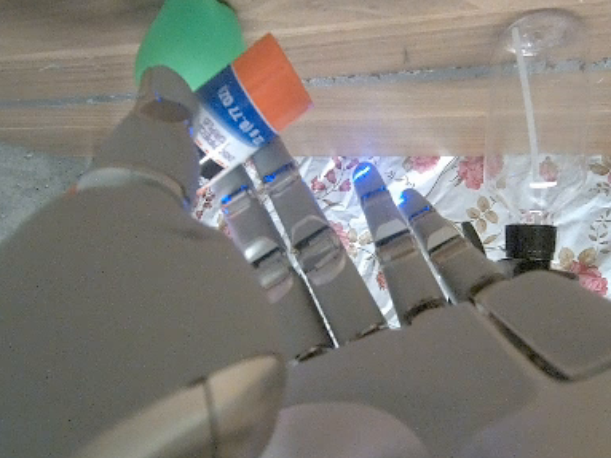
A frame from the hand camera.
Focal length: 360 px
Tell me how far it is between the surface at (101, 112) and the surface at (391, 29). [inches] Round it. 16 in
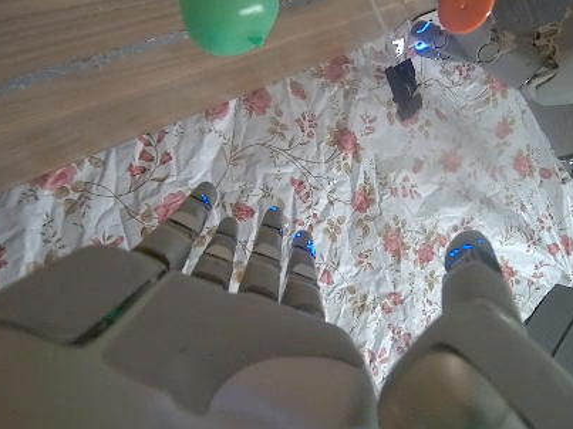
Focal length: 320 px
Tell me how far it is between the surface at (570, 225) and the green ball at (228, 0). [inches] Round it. 49 in
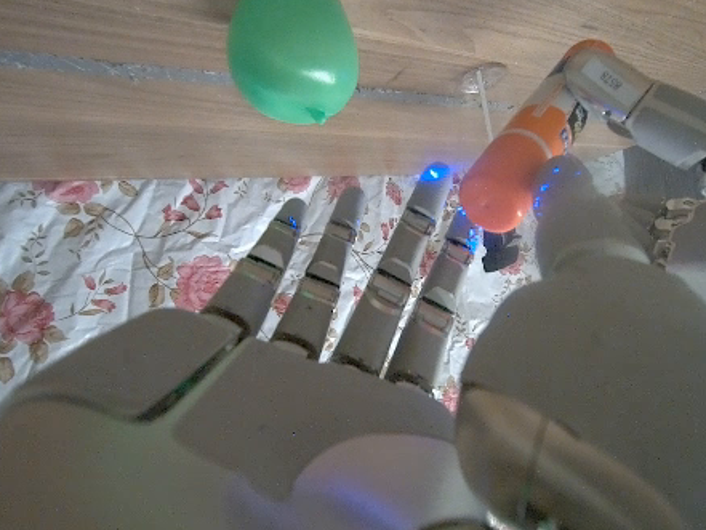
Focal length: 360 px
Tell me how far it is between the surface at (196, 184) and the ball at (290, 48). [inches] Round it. 16 in
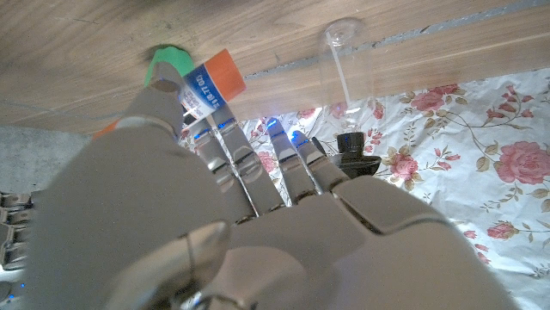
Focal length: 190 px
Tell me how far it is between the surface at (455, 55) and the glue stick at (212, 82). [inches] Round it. 16 in
